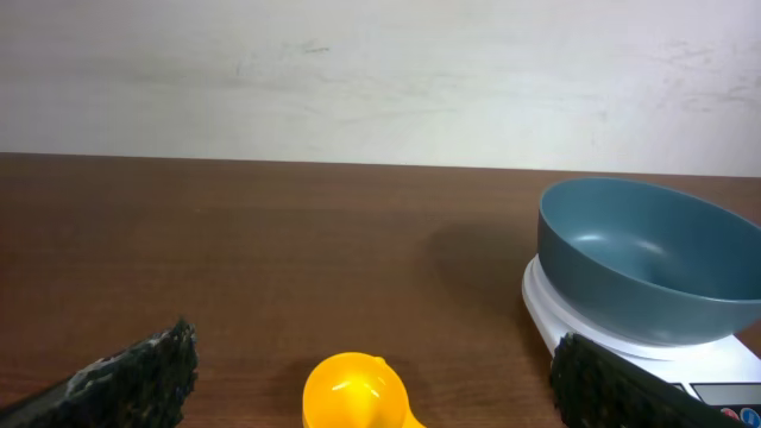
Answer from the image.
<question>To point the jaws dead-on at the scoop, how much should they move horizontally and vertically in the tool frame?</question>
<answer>left 1.7 centimetres; down 14.5 centimetres</answer>
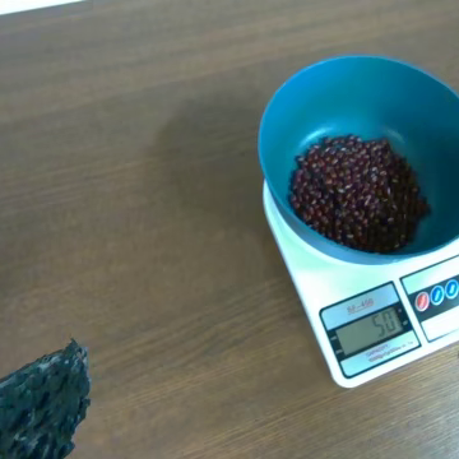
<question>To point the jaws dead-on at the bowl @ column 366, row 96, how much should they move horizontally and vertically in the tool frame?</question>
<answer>right 6.8 centimetres; up 2.0 centimetres</answer>
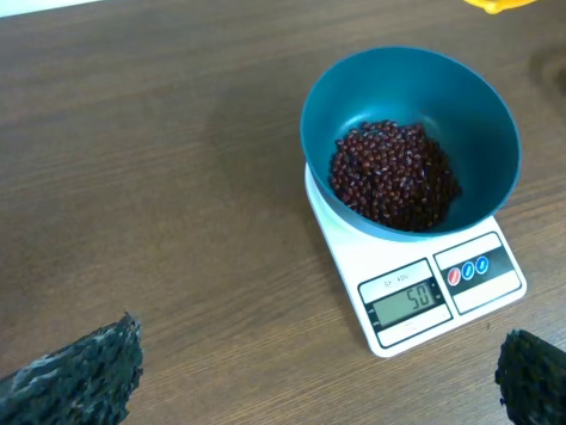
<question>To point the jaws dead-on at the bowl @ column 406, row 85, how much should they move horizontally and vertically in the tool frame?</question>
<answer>right 7.2 centimetres; up 2.0 centimetres</answer>
